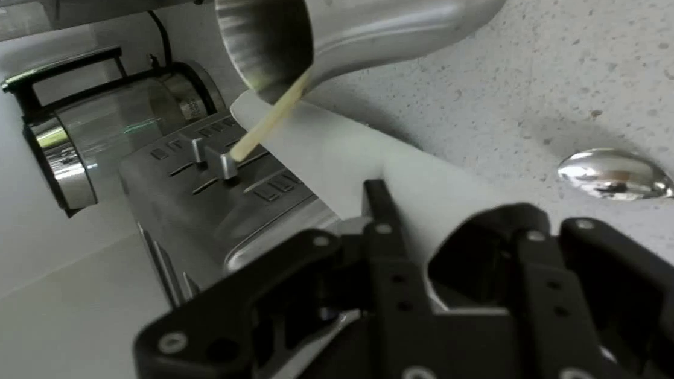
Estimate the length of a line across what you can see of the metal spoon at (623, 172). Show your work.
True size: about 2.8 cm
Opposite edges: (620, 200), (626, 151)
Size in pixels = sqrt((626 - 620)^2 + (200 - 151)^2) = 49 px
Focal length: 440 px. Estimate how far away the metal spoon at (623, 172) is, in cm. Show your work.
Depth = focal length * true size / size in pixels = 440 * 2.8 / 49 = 25.1 cm
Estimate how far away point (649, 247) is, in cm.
26.5
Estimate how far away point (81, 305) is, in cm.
70.2
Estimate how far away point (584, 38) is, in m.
0.25
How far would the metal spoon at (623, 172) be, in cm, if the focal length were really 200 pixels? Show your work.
Depth = focal length * true size / size in pixels = 200 * 2.8 / 49 = 11.4 cm
